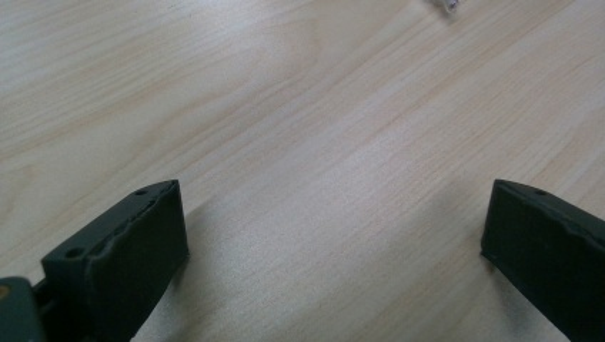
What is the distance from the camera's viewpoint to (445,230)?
0.334 ft

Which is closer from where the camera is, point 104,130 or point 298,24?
point 104,130

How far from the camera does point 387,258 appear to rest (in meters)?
0.098

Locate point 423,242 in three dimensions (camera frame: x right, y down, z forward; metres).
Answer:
(0.039, 0.023, 0.100)

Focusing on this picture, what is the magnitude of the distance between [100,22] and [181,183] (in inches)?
3.84

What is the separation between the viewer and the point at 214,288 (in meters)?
0.094

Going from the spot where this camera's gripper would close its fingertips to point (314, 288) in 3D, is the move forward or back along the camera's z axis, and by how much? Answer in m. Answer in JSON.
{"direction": "back", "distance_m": 0.019}

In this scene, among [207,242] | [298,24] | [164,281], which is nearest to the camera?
[164,281]

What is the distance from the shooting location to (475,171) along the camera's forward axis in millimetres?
111

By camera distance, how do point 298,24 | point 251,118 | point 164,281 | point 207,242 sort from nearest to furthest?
1. point 164,281
2. point 207,242
3. point 251,118
4. point 298,24

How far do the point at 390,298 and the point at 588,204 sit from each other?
0.253ft

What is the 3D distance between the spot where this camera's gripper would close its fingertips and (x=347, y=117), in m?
0.030

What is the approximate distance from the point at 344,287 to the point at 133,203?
0.208 ft

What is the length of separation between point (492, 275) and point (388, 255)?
0.032 metres

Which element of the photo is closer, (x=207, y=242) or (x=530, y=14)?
(x=207, y=242)

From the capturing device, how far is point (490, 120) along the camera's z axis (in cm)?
12.0

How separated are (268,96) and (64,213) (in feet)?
0.274

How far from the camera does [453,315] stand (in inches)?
3.58

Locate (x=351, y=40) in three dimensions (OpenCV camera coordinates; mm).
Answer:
(22, -59, 139)

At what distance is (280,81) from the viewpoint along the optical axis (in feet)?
0.422

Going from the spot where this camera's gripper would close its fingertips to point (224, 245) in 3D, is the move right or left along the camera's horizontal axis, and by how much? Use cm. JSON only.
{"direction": "left", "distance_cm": 3.5}

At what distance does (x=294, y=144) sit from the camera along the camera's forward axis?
0.380 ft

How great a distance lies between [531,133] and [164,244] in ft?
0.435

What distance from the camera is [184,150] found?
11.5 centimetres

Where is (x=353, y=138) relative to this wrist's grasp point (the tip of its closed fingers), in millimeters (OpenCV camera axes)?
(9, -20, 3)

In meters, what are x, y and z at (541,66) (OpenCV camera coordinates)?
(0.103, -0.045, 0.132)
